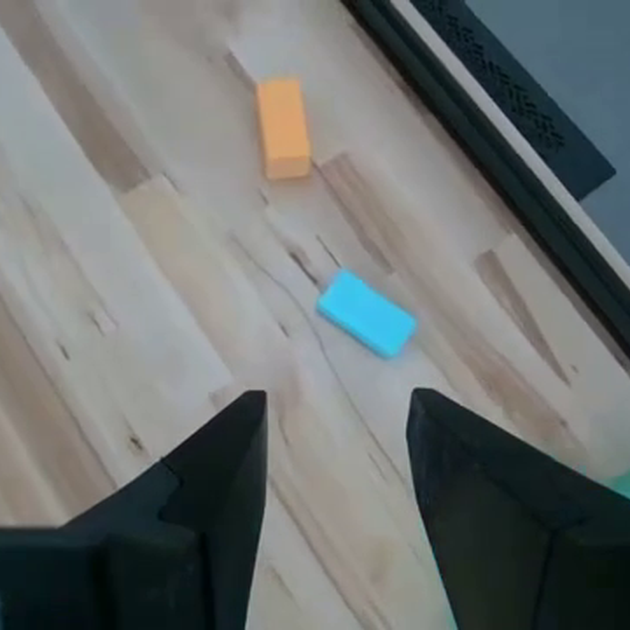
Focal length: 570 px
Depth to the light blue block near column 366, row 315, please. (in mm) Close to 368 mm.
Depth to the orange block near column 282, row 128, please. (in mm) Close to 380 mm.
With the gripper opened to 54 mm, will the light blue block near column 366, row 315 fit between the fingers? Yes.
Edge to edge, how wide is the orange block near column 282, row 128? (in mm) It measures about 32 mm.
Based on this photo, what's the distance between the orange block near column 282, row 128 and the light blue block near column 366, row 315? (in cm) It's about 13.7 cm.
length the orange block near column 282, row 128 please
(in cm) 6.8 cm or so.
